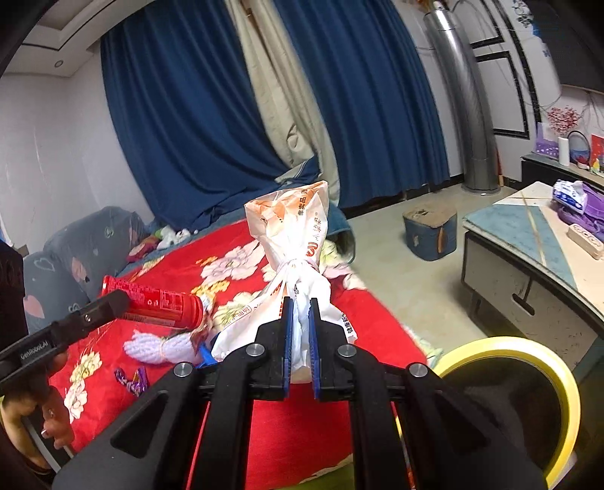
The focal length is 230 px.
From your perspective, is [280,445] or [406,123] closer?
[280,445]

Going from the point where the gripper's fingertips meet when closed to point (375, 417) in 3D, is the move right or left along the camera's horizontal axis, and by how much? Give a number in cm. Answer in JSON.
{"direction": "right", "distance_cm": 1.9}

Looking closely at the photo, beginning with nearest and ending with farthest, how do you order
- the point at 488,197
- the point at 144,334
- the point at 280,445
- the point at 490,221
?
the point at 280,445 → the point at 144,334 → the point at 490,221 → the point at 488,197

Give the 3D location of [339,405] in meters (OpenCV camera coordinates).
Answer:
(0.036, 0.144, 0.175)

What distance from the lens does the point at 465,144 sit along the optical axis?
1.57 metres

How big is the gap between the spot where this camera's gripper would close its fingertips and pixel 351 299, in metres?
0.17

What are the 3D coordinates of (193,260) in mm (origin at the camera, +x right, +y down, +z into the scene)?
(-297, 36, 599)

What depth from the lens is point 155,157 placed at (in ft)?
4.61

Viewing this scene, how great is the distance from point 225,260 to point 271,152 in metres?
1.30

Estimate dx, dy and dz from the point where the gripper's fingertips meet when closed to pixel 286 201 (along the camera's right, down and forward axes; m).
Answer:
(-0.012, -0.073, 0.051)

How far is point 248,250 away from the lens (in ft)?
1.74

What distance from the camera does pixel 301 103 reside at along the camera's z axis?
143.6cm

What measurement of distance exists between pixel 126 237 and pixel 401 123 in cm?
244.3

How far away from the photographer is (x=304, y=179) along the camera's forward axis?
1557 mm

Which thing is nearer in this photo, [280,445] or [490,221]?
[280,445]

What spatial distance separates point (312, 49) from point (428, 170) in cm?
146.0

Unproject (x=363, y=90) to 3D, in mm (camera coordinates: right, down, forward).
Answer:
(508, -1261, 1492)

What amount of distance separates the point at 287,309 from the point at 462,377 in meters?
0.30

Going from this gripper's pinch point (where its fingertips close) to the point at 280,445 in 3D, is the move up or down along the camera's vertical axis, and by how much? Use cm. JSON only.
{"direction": "down", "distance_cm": 14.4}

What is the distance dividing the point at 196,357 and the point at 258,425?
0.13 m

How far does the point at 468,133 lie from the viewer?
146.1 cm

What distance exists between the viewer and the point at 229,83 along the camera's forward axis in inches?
53.22

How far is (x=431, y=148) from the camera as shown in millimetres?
1687

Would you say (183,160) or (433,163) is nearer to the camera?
(183,160)

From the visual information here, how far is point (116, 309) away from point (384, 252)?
1425mm

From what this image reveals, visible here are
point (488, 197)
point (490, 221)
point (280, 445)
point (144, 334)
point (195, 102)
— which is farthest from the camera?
point (488, 197)

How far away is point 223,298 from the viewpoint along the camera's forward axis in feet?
1.30
